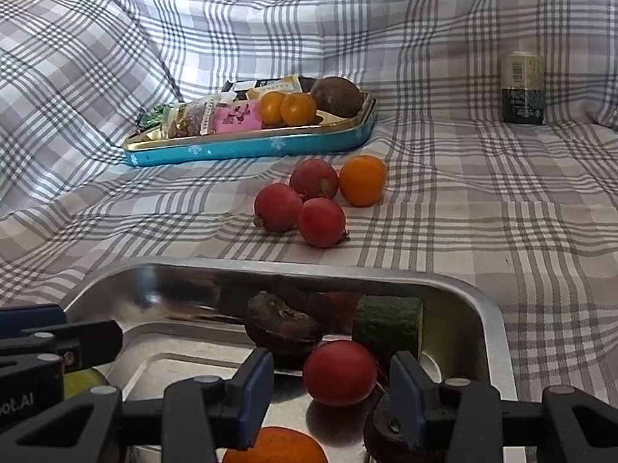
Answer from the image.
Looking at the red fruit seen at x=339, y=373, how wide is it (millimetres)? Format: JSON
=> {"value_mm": 35}
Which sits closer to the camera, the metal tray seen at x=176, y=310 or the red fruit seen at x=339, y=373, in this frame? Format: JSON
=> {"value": "red fruit"}
